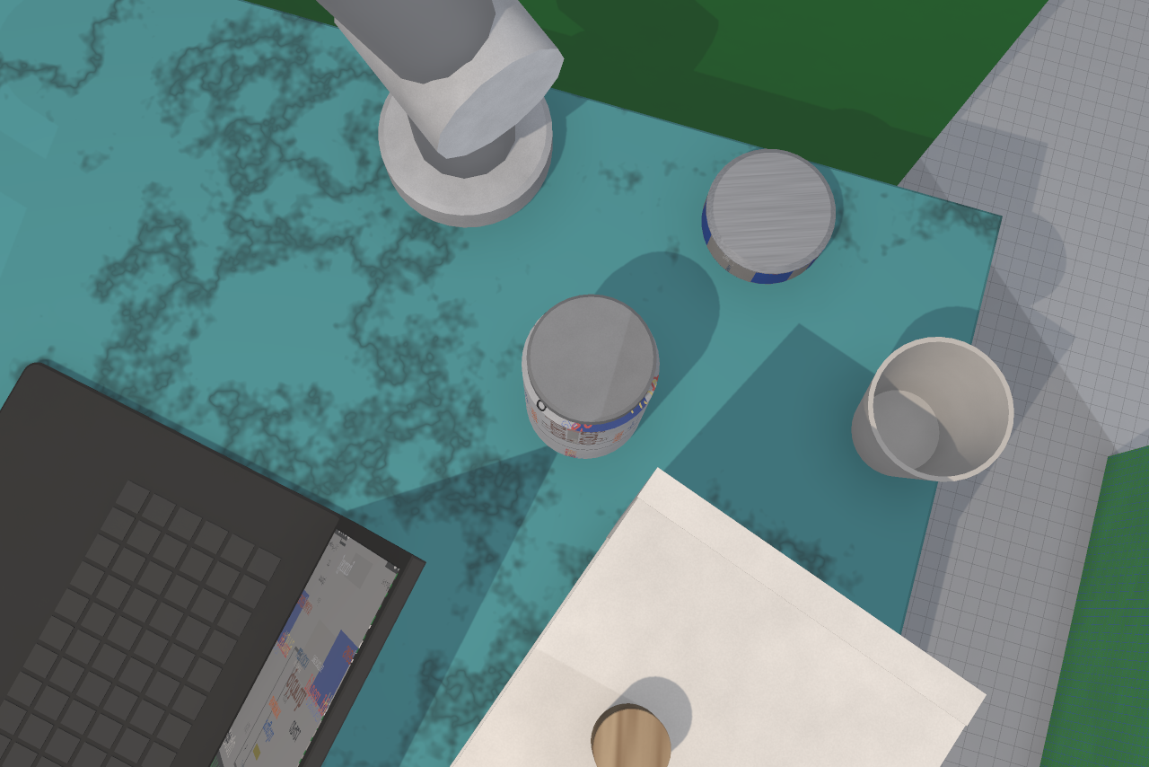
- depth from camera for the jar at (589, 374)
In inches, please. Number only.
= 27.5
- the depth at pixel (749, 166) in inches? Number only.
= 33.2
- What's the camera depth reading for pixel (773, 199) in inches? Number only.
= 33.1
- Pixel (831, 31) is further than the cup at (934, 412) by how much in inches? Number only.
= 10.2
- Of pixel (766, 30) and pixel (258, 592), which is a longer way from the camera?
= pixel (766, 30)
